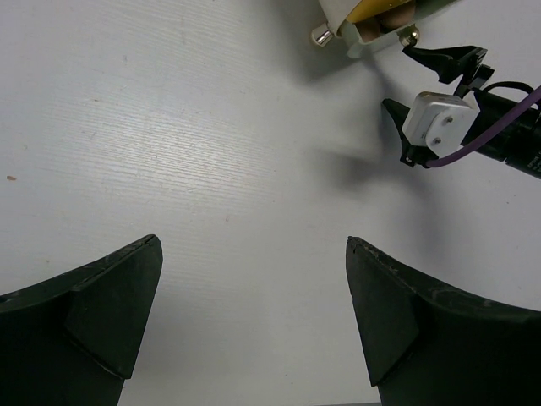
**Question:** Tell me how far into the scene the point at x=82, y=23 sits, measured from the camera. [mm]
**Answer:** Roughly 313 mm.

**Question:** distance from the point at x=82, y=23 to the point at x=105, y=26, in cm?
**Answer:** Looks like 2.0 cm.

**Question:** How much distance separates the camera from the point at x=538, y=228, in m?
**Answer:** That's 0.554 m.

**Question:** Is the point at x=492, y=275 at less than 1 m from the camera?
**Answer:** yes

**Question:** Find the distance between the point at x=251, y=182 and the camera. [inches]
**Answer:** 14.6 in from the camera.

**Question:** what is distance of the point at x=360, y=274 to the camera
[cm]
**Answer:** 12.5 cm or so.

